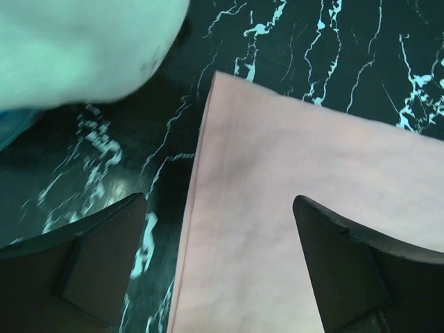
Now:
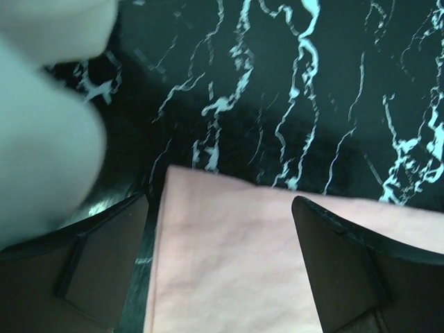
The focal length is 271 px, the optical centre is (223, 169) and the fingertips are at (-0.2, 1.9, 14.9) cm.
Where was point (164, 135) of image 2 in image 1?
[212, 50]
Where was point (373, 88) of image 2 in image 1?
[390, 27]
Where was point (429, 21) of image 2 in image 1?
out of view
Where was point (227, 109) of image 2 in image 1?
[265, 34]
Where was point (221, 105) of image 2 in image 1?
[259, 30]
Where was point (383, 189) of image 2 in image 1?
[400, 116]
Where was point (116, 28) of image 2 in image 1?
out of view
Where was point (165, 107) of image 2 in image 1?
[214, 26]
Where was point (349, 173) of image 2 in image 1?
[368, 98]
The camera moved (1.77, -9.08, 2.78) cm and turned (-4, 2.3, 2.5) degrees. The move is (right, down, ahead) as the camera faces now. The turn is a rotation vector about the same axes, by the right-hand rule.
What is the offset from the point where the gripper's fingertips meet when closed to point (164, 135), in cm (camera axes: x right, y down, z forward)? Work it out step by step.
Same point in image 1: (212, 50)
Lens distortion: small
Corrected for the turn = (212, 50) rotated by (4, -2.3, -2.5) degrees = (195, 27)
Shift in y = 27 - 135 = -108 px
Pixels from centre = 27 - 169 = -142 px
Depth = (focal length · move down - pixels from centre · move ahead) / shift = (271 · (-9.08) - (-142) · 2.78) / (-108) = (-2460.68 - (-394.76)) / (-108) = -2065.92 / (-108) = 19.1 cm
Right of the camera = (x - centre x) · depth / focal length = (164 - 223) · 19.1 / 271 = -4.2 cm
Down from the camera = (y - centre y) · depth / focal length = (135 - 169) · 19.1 / 271 = -2.4 cm
From the fingertips = (right, down, depth) - fingertips = (-4.2, -2.4, 19.1) - (-0.2, 1.9, 14.9) = (-4.0, -4.3, 4.2) cm
Between the fingers? no
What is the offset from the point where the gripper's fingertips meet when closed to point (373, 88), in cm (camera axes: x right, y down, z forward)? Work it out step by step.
Same point in image 1: (390, 27)
Lens distortion: small
Corrected for the turn = (390, 27) rotated by (4, -2.3, -2.5) degrees = (375, -1)
Shift in y = -1 - 88 = -89 px
Pixels from centre = -1 - 169 = -170 px
Depth = (focal length · move down - pixels from centre · move ahead) / shift = (271 · (-9.08) - (-170) · 2.78) / (-89) = (-2460.68 - (-472.6)) / (-89) = -1988.08 / (-89) = 22.3 cm
Right of the camera ≈ 12.5 cm
Down from the camera ≈ -6.7 cm
From the fingertips = (right, down, depth) - fingertips = (12.5, -6.7, 22.3) - (-0.2, 1.9, 14.9) = (12.7, -8.6, 7.4) cm
Between the fingers? no
